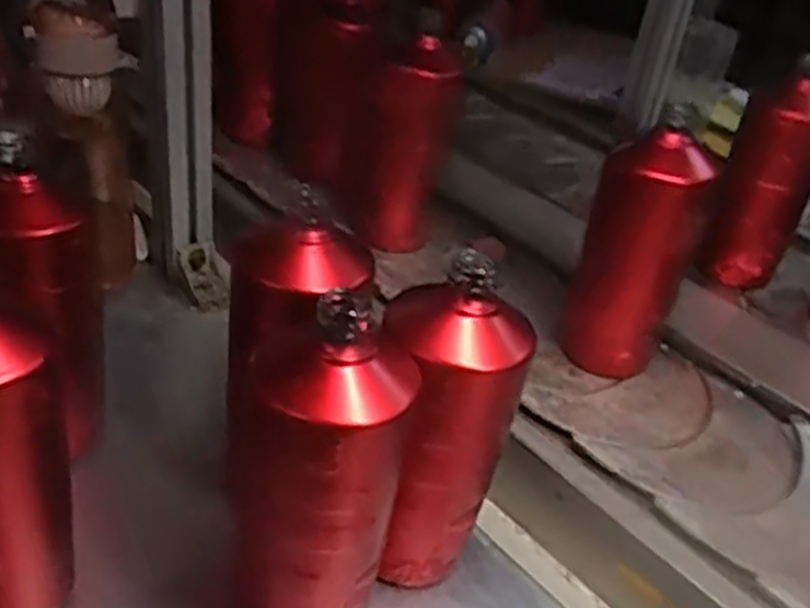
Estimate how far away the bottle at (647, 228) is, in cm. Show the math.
Edge pixels: (678, 110), (600, 375)
Actual size ≈ 21.4 cm
Size in the image = sqrt((678 - 600)^2 + (375 - 110)^2) = 276 px
Focal length ≈ 830 px
Depth = focal length * actual size / size in the image = 830 * 21.4 / 276 = 64.4 cm
